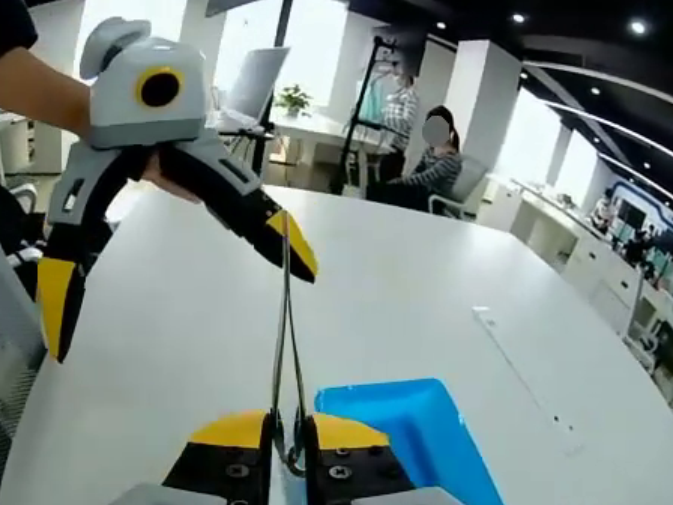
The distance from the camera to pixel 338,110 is 410.9 cm.
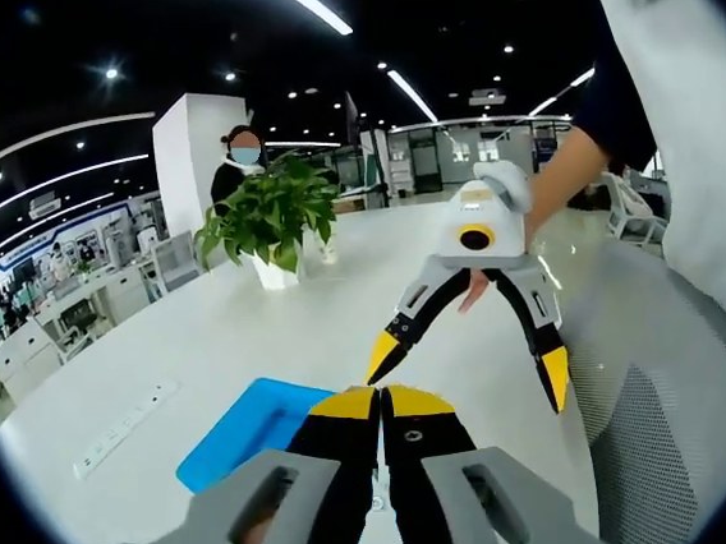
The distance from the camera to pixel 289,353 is 42.1 cm.
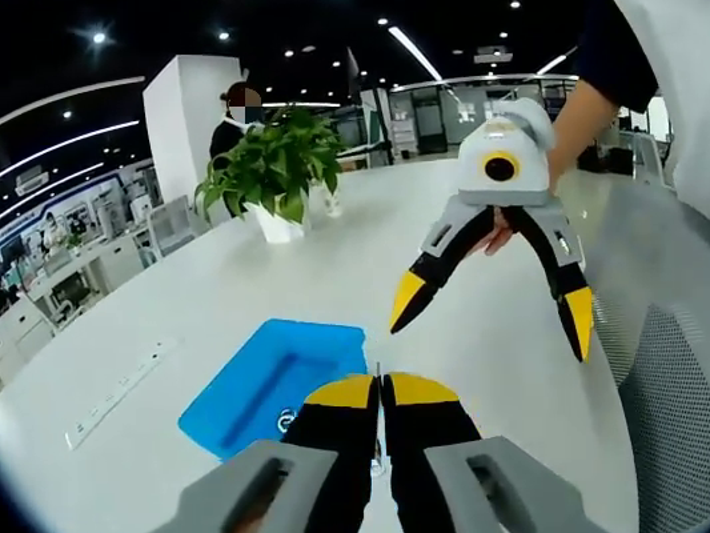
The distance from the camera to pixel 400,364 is 27.8 cm.
